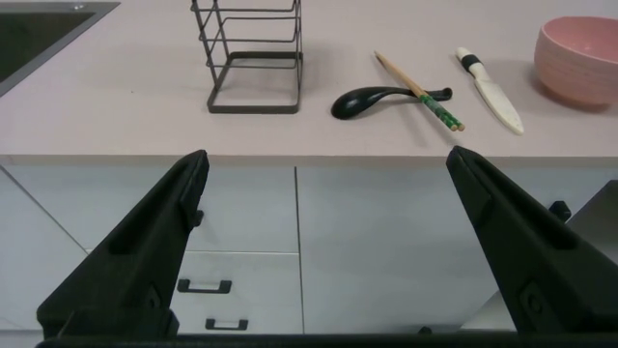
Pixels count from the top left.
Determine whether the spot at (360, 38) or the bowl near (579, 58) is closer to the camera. the bowl near (579, 58)
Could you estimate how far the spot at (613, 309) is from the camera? 6.6 cm
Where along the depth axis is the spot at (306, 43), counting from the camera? 54.9 cm
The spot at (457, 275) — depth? 57.1 cm
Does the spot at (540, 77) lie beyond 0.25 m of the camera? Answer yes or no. yes
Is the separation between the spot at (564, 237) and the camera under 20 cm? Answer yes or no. yes
